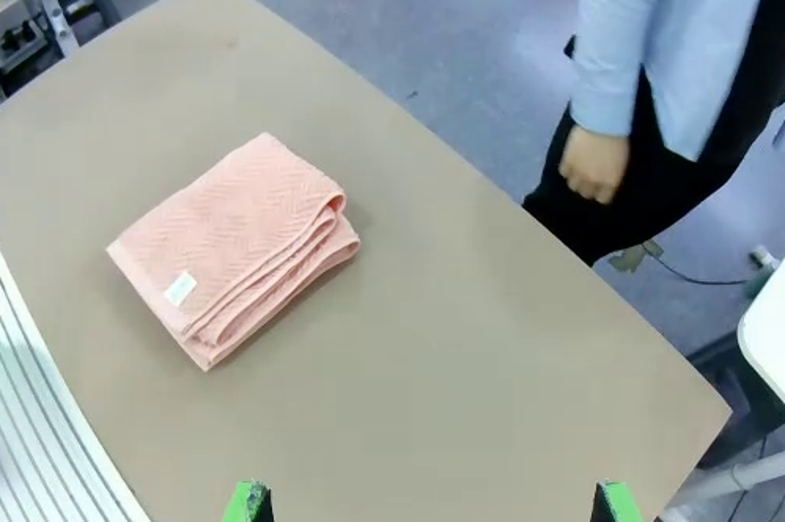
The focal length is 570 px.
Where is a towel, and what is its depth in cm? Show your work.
Pixel: (232, 242)
Opposite edges: (152, 312), (325, 175)
Apparent size = √((325 - 152)² + (312 - 175)²) = 221 px
True size ≈ 25.7 cm
Depth = focal length × true size / apparent size = 570 × 25.7 / 221 = 66.3 cm
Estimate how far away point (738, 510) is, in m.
1.479
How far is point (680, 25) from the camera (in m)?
0.531
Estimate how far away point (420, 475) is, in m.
0.603
